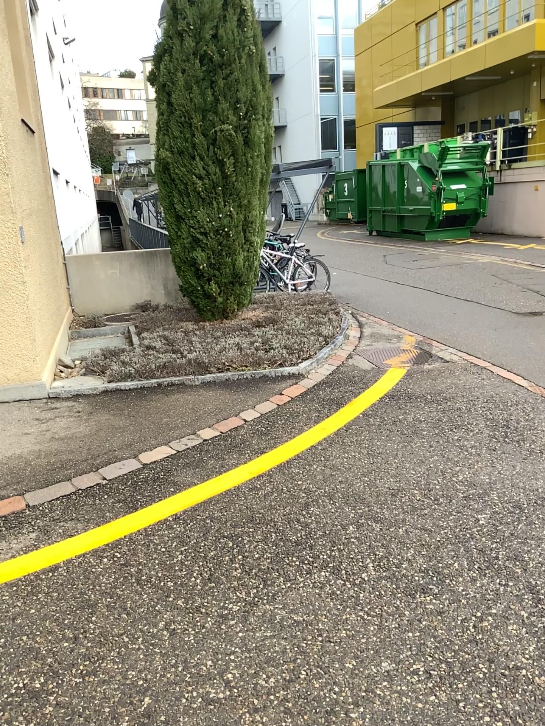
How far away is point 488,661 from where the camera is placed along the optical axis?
2031 mm

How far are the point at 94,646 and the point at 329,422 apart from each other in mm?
2346

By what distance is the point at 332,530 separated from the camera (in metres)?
2.85

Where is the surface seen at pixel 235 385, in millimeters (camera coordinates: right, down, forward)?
(-291, 250, 4910)

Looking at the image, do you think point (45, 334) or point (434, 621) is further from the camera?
point (45, 334)

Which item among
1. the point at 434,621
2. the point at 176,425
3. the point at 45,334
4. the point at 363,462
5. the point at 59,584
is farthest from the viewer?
the point at 45,334

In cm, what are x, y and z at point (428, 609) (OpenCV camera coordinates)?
(59, 96, 228)

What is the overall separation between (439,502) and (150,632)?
1589 mm

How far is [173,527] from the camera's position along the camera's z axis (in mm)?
2934

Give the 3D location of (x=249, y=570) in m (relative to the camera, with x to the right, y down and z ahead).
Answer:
(-0.09, 0.92, 2.57)

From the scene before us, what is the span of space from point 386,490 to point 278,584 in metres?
0.97

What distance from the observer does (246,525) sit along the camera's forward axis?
9.63 feet

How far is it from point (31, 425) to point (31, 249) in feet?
4.52

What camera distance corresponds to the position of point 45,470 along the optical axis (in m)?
3.55

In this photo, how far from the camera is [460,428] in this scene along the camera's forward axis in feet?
13.2

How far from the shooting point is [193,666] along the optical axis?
204 cm

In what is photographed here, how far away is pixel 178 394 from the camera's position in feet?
15.7

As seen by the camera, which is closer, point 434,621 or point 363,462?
point 434,621

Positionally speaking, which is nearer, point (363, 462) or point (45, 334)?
point (363, 462)

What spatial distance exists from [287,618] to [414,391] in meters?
2.76

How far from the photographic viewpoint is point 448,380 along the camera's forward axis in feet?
16.2

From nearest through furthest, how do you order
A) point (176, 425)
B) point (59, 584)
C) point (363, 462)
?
point (59, 584), point (363, 462), point (176, 425)

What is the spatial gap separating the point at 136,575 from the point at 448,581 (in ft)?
4.24
